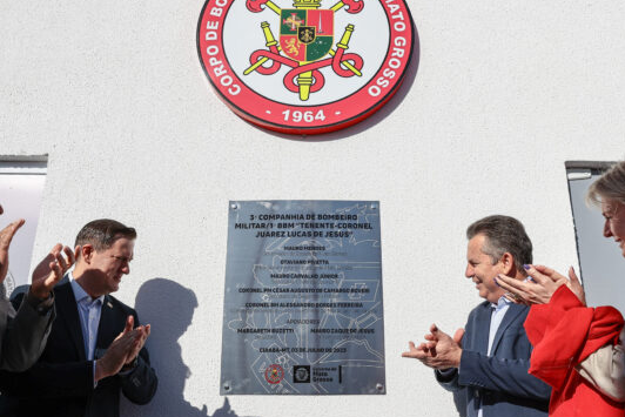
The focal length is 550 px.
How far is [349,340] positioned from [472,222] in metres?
0.96

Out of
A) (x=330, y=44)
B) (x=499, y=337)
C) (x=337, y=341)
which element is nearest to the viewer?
(x=499, y=337)

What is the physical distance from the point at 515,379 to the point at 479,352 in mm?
238

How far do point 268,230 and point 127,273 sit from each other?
773 millimetres

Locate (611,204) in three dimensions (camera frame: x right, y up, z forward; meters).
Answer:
(0.99, 0.01, 1.80)

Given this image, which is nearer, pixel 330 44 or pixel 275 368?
pixel 275 368

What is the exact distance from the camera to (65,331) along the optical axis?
2500mm

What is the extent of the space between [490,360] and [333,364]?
34.3 inches

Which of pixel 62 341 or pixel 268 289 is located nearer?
pixel 62 341

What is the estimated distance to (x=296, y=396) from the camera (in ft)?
9.13

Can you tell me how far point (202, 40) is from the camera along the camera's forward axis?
3365 mm

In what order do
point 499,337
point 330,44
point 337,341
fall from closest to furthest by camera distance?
point 499,337 < point 337,341 < point 330,44

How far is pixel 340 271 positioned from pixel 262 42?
4.89 ft

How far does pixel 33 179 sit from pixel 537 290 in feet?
9.22

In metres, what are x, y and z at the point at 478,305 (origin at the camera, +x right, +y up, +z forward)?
(0.84, -0.49, 2.75)

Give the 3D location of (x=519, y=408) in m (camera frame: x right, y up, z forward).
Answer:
(0.86, -0.83, 2.23)

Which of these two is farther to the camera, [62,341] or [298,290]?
[298,290]

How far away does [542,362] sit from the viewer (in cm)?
162

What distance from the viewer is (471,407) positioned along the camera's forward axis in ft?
8.04

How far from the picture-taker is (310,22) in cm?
345

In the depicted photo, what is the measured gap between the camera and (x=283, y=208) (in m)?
3.08

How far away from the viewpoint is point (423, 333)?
2898 millimetres

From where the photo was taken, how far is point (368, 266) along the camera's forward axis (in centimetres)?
299
